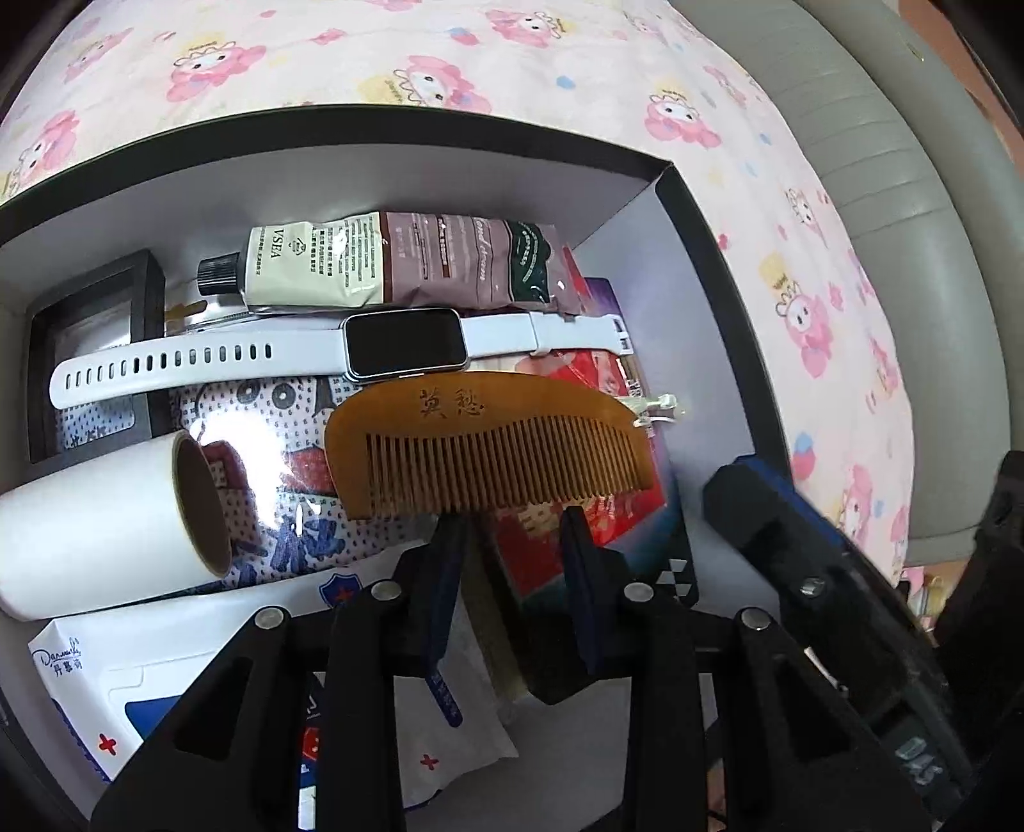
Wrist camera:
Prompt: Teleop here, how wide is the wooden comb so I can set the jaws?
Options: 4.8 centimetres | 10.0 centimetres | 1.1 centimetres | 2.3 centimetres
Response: 4.8 centimetres

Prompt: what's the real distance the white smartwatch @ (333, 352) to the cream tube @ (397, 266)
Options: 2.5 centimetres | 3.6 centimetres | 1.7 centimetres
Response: 3.6 centimetres

